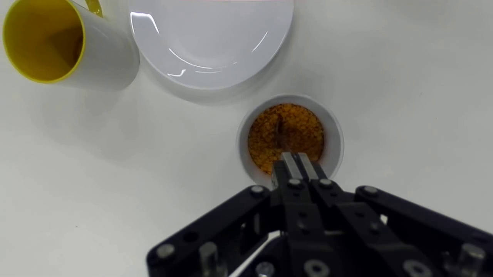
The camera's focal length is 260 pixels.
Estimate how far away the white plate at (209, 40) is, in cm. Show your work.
Physical size ≈ 17.0 cm
Edge pixels: (137, 44), (281, 44)
Size in pixels = 281 - 137 = 144 px
Depth = focal length × physical size / size in pixels = 260 × 17.0 / 144 = 30.7 cm
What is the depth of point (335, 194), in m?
0.119
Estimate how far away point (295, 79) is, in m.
0.299
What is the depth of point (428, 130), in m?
0.295
